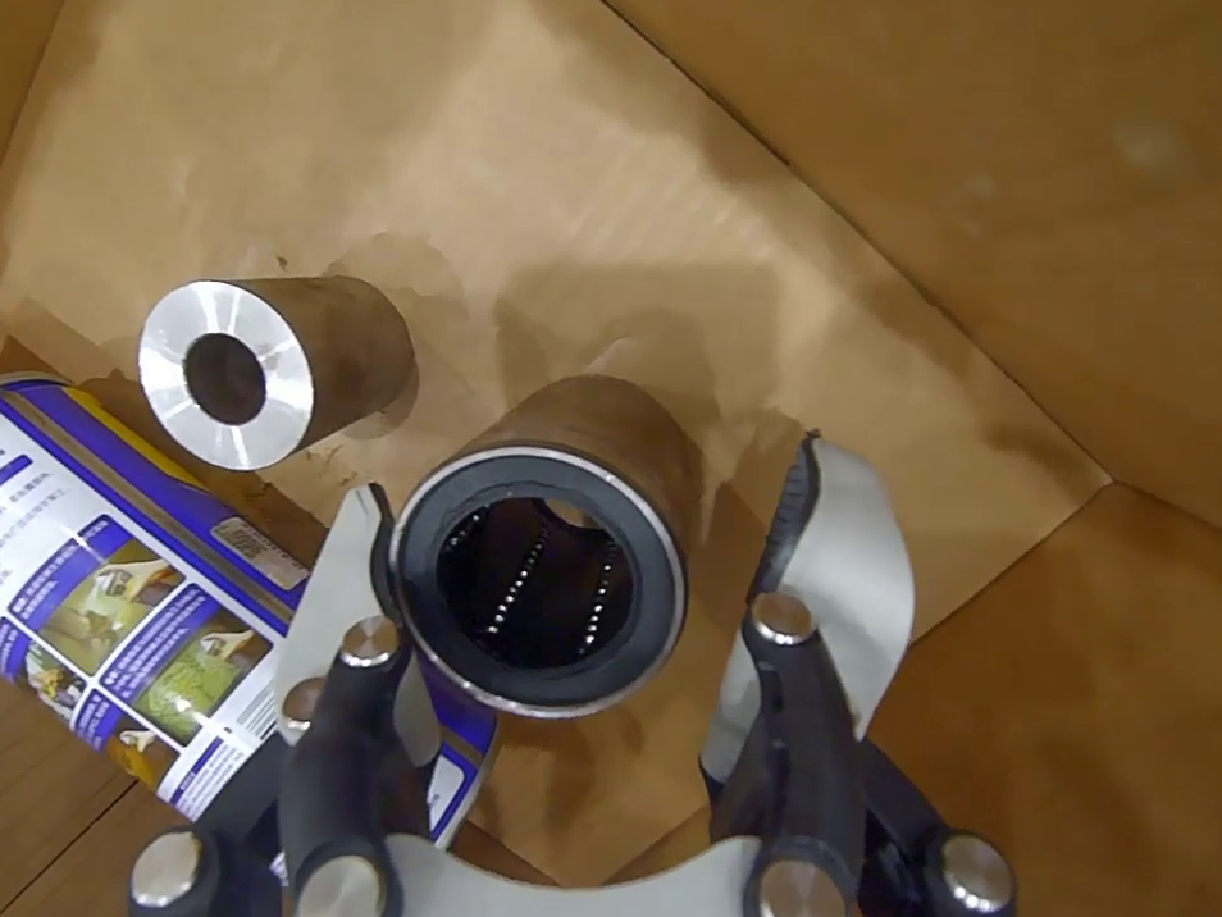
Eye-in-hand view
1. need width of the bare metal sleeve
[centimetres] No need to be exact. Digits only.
4
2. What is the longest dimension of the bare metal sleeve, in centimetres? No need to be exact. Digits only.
6
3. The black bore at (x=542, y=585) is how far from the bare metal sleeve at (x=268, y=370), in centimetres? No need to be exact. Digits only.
7
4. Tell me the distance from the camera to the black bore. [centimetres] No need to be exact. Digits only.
12
